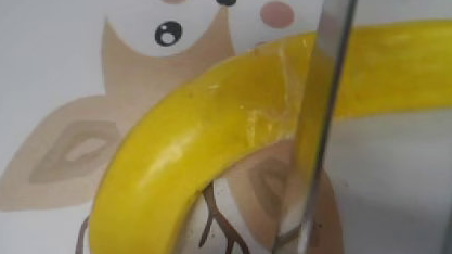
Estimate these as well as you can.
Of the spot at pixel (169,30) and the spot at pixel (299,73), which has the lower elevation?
the spot at pixel (169,30)
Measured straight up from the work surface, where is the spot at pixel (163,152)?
~33 mm
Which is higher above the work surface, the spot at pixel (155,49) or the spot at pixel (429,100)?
the spot at pixel (429,100)
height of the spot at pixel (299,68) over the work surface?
~31 mm
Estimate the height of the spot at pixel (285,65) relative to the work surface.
~31 mm
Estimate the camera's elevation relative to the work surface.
~216 mm
